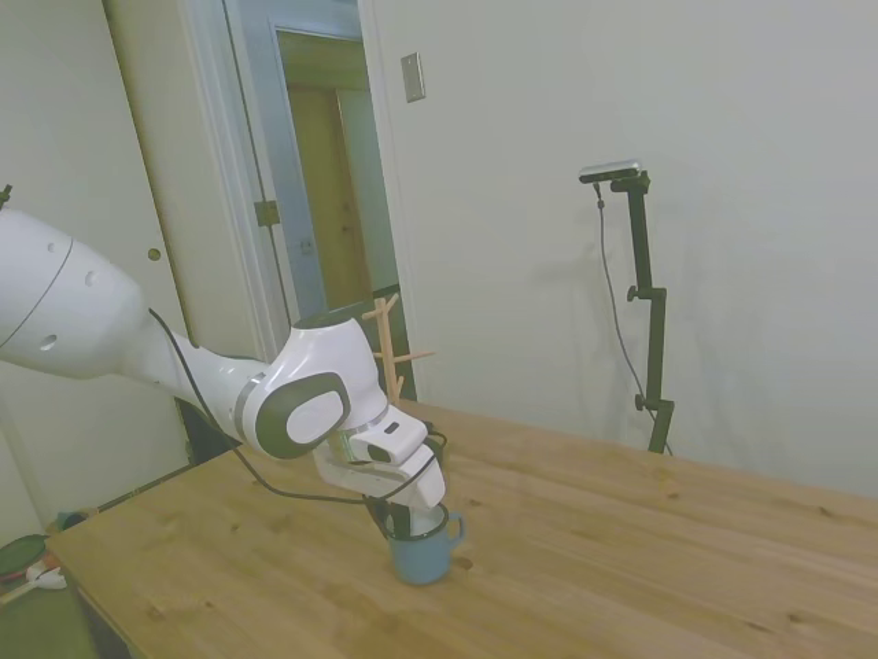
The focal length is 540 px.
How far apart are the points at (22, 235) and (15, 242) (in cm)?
0.9
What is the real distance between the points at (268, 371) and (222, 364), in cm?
8.0
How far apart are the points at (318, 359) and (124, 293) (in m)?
0.208
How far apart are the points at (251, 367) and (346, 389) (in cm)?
11.7
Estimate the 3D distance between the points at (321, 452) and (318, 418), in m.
0.175
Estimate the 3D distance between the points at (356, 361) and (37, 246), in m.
0.316
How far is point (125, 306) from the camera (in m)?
0.443
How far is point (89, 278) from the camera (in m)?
0.422
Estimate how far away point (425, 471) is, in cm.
64.6
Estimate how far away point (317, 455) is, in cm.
74.4
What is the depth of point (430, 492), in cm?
64.9
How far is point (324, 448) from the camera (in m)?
0.726
